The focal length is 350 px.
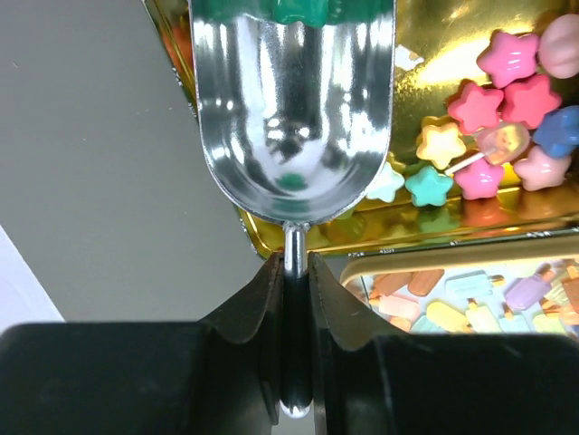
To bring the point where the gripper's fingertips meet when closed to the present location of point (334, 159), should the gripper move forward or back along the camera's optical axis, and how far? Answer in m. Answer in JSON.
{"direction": "back", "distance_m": 0.027}

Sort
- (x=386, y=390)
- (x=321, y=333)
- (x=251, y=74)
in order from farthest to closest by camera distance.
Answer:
(x=251, y=74) > (x=321, y=333) > (x=386, y=390)

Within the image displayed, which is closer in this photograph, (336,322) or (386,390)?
(386,390)

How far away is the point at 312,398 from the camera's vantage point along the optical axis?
101 millimetres

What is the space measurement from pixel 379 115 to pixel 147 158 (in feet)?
0.661

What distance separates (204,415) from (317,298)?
5.8cm

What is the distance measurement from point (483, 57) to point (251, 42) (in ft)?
0.387

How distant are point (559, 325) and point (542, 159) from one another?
11.9cm

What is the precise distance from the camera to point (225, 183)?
0.416 feet

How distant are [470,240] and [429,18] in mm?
110

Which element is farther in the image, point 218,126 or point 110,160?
point 110,160

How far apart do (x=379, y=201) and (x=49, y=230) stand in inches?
12.49

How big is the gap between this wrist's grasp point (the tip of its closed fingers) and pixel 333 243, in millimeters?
68

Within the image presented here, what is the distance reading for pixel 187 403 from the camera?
34 millimetres

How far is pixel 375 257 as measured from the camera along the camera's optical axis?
195 millimetres

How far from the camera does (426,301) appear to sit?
0.245 m

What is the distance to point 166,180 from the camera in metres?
0.267

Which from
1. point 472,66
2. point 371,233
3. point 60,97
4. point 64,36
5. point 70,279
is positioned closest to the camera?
point 472,66

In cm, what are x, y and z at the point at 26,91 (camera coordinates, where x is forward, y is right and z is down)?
(26.6, -20.3, -9.6)

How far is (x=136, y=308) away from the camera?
0.361m

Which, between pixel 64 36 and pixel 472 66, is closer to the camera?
pixel 472 66

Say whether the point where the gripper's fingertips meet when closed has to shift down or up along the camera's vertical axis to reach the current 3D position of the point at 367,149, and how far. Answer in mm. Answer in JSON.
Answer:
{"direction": "up", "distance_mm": 42}

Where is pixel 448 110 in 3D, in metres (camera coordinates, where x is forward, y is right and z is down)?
(0.182, 0.080, -0.056)

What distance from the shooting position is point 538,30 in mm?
156

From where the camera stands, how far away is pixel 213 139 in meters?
0.123

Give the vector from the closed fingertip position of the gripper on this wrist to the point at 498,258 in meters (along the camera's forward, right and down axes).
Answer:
(0.018, 0.097, 0.000)

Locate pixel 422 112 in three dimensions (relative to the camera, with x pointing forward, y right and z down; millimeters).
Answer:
(188, 69, -56)
